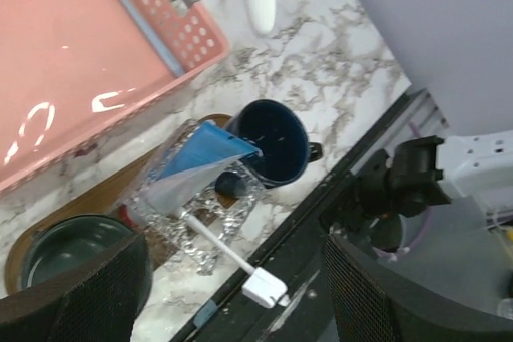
### Please report the left/right offset of the tray located at (41,61) from the gripper. I need it in centimeters. A rough figure will do. Say it as you would aloud.
Left twenty-one centimetres.

### gripper to the mug located at (266,123): go left or go right?
Right.

### How far ahead of the fingertips, along the approach axis, is the tray located at (41,61) (centimeters)? A rough figure will do. Say it as you would aloud.
Twenty-eight centimetres.

